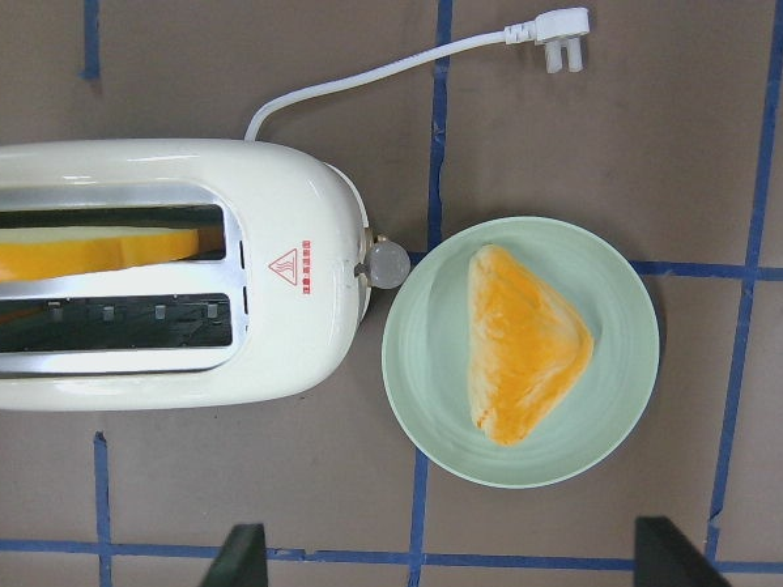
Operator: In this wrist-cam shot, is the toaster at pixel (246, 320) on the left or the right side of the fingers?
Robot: Left
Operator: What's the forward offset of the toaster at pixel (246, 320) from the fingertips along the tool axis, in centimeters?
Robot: 13.7 cm
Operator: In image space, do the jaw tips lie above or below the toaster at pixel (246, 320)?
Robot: Below
